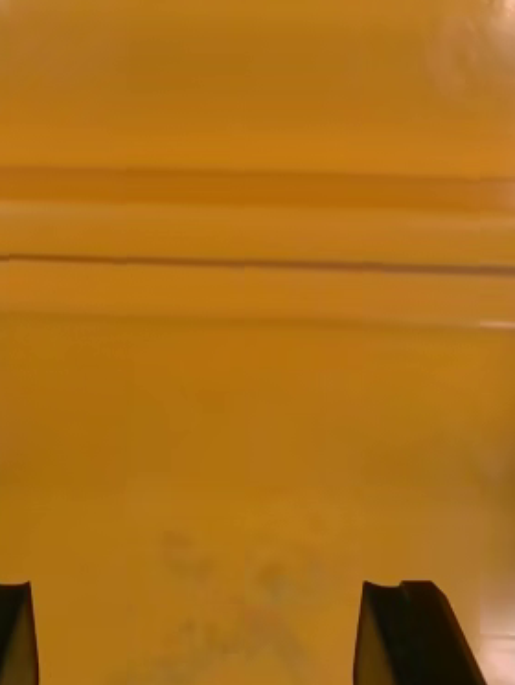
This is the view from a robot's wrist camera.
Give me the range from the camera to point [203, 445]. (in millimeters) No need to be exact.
274 mm
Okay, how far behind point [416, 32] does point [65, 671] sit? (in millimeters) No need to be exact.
60 mm
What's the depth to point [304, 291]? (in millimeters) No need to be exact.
194 mm
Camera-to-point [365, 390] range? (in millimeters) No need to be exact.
272 mm
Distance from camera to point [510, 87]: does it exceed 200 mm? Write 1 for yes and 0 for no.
1
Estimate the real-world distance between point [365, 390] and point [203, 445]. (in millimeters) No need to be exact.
63 mm
